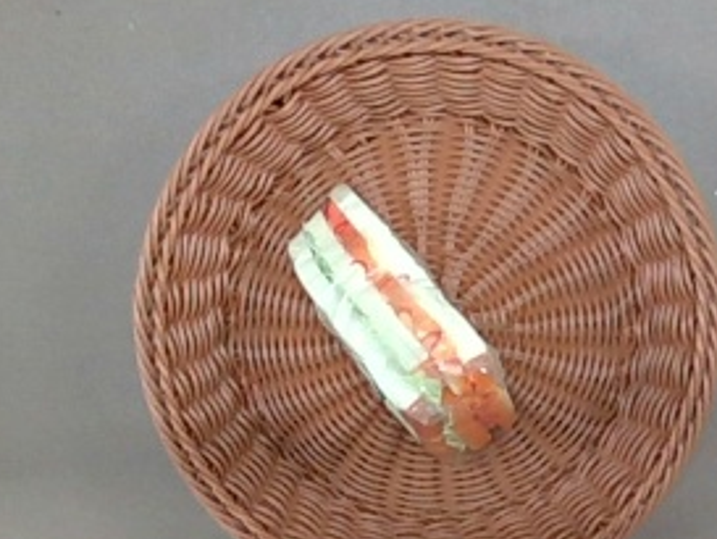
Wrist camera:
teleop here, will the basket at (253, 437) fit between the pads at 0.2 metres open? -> Nope.
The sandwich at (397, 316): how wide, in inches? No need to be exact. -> 2 inches.
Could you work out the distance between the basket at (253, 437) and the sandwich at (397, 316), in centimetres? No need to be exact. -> 14 centimetres.
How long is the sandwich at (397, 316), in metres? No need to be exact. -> 0.15 metres.
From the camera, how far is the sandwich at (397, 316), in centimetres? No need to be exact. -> 46 centimetres.
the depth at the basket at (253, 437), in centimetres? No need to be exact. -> 56 centimetres.
